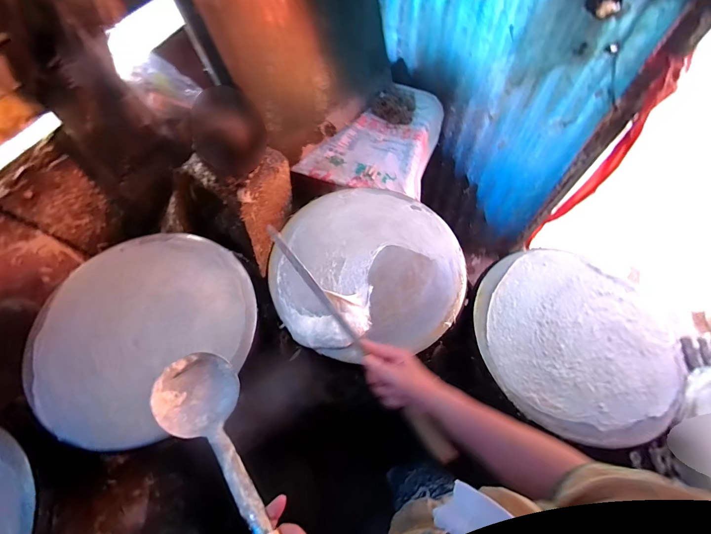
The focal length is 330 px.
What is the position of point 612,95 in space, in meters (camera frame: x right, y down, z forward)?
(0.679, -0.453, 0.877)

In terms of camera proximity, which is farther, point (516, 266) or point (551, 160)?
point (551, 160)

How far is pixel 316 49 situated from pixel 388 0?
278mm

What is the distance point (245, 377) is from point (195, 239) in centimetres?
50.4

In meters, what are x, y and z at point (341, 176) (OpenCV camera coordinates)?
(-0.038, -0.253, 0.927)

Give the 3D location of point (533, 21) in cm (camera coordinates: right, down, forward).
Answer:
(43.9, -60.3, 81.8)

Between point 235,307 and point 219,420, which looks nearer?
point 219,420

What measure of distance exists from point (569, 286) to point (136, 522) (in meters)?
1.020

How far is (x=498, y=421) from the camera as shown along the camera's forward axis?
438 mm

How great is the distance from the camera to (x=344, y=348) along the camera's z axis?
57.1 centimetres

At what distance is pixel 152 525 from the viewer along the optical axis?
2.428 ft

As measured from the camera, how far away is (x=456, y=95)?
3.538ft

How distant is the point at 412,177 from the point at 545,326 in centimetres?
52.7

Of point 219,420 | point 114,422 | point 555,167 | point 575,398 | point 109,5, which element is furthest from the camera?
point 555,167

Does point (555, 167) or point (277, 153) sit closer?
point (277, 153)

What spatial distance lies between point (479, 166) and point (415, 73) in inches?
15.97

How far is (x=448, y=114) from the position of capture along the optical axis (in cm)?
114.8

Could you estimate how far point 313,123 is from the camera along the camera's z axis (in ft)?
3.111

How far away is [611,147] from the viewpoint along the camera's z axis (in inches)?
40.10

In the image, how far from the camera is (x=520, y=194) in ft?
4.192

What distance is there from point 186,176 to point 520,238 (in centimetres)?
132.9

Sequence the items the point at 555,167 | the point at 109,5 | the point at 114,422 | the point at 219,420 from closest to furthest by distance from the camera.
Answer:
1. the point at 219,420
2. the point at 114,422
3. the point at 109,5
4. the point at 555,167

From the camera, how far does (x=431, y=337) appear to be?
0.581 meters
